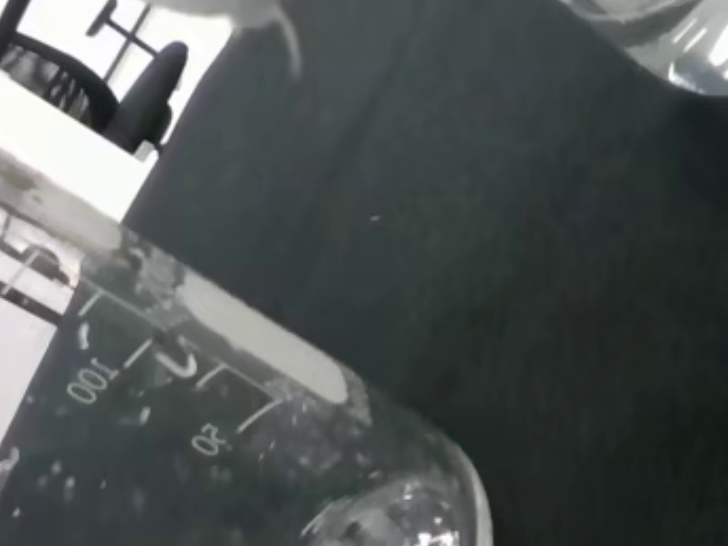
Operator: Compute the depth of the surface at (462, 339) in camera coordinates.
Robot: The camera is 17.3 centimetres from the surface at (462, 339).
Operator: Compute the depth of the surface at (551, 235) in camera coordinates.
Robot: About 16.8 centimetres.
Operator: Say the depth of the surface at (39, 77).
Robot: Somewhere near 342.8 centimetres.
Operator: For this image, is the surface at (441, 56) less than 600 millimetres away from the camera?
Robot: yes
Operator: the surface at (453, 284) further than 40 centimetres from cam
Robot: no
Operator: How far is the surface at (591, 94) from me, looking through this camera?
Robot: That's 18.3 centimetres.
